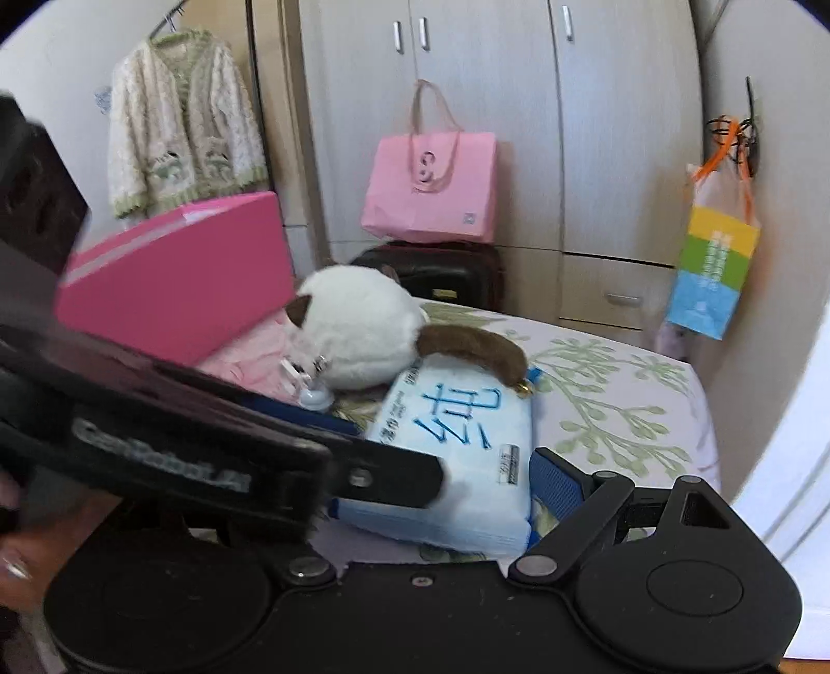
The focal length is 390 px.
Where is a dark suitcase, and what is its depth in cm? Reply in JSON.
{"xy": [465, 275], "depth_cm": 80.8}
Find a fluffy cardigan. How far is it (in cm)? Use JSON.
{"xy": [185, 141], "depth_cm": 89.0}
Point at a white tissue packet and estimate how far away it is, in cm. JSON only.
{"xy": [447, 410], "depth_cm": 18.7}
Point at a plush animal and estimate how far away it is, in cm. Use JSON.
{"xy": [356, 317], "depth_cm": 20.2}
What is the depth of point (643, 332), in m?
0.903
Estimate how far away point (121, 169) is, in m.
0.761
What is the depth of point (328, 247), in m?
1.174
